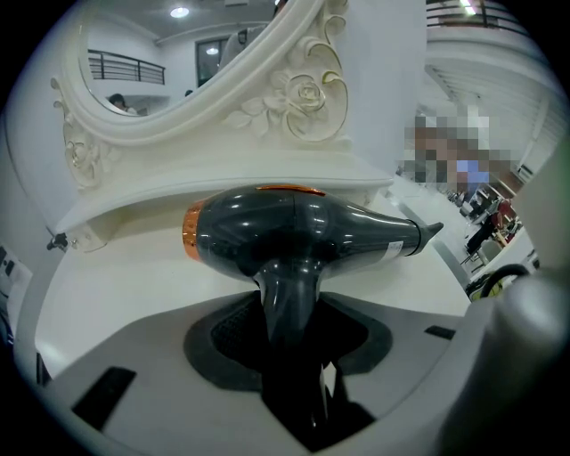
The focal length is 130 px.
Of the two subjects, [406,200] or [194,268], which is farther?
[406,200]

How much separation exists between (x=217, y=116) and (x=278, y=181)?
0.543ft

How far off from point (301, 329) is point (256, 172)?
0.519ft

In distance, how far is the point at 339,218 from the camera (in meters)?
0.09

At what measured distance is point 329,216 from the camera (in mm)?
86

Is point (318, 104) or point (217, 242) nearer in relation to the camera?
point (217, 242)

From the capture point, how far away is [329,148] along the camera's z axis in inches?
9.55

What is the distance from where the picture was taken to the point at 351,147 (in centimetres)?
25.1

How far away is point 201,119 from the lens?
159mm

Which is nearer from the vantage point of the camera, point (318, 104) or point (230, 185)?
point (230, 185)

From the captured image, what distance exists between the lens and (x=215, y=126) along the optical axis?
17.9 centimetres

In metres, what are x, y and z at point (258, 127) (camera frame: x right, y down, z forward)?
(-0.050, -0.170, 0.198)

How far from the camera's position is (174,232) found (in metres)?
0.19

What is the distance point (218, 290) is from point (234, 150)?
0.22 m

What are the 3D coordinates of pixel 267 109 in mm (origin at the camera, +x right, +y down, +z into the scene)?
(-33, -194, 180)

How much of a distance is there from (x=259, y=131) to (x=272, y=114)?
0.121 feet

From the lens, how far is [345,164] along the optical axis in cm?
19.9
